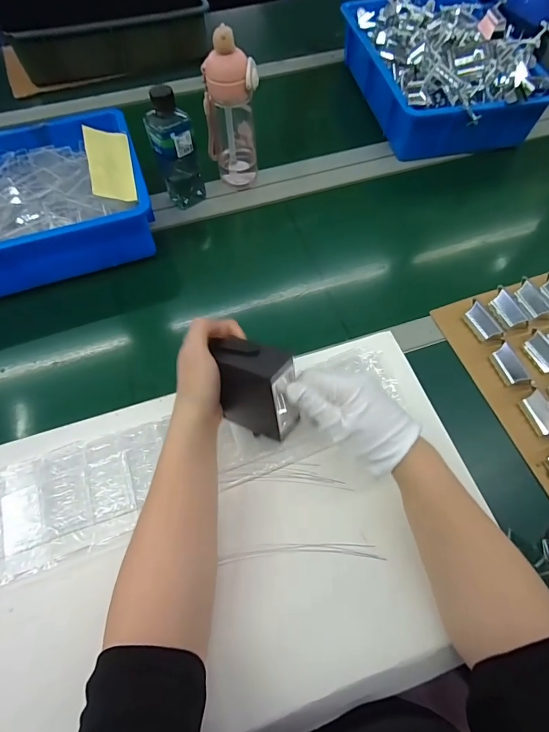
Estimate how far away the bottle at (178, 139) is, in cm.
57.7
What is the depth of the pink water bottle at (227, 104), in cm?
57.6
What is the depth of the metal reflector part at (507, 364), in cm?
46.4
